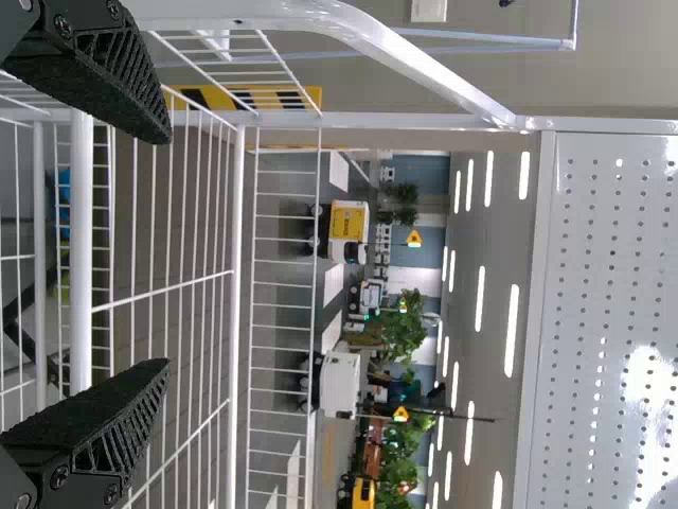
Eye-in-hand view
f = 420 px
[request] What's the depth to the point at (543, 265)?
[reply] 455 millimeters
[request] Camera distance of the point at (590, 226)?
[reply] 446 millimeters
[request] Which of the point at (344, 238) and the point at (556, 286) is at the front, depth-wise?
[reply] the point at (556, 286)
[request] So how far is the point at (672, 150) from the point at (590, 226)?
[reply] 112 millimeters
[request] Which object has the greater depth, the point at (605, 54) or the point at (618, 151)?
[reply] the point at (605, 54)
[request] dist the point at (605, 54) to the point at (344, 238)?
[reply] 3589 millimeters
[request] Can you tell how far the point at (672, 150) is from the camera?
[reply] 432 millimeters
